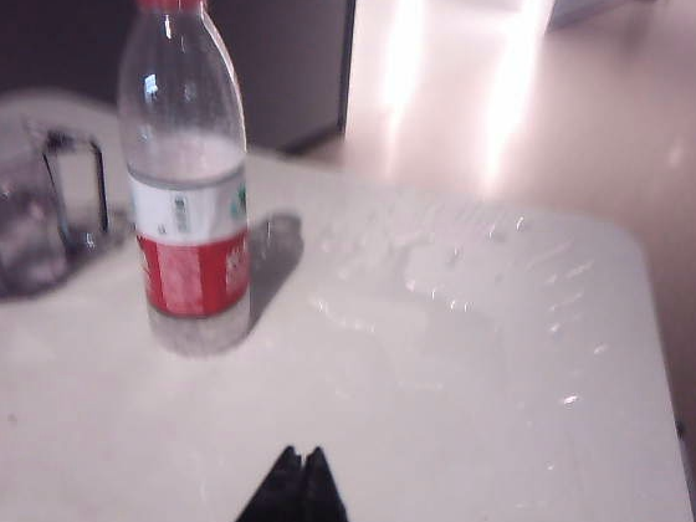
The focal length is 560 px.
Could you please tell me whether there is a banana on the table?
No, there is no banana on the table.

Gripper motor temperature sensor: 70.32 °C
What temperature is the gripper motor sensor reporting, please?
70.32 °C

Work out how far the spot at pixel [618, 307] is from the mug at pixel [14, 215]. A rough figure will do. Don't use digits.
Forty-five centimetres

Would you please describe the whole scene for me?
A clear plastic bottle with a red and white label stands on a white table, with a transparent mug or pitcher with a handle at the left edge. Clear liquid is spilled across the tabletop, and the dark tips of a gripper show at the bottom. Behind the table there is a dark panel and a shiny floor reflecting bright light.

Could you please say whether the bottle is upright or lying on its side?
The bottle is standing upright.

